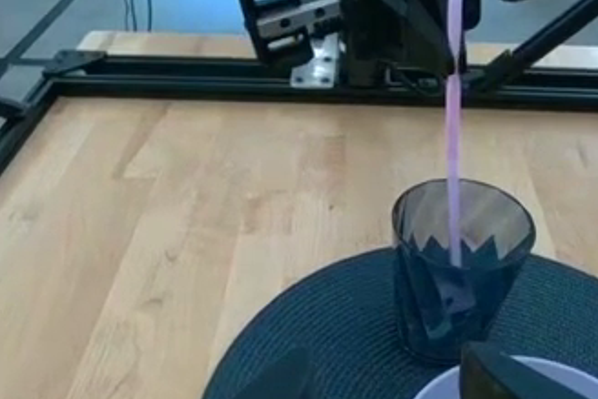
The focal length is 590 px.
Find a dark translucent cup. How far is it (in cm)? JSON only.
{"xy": [447, 297], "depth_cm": 36.0}
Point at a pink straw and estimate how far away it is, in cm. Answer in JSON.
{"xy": [456, 44], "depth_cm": 28.2}
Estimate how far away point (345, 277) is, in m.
0.487
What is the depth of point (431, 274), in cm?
35.1
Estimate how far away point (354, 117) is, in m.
0.670
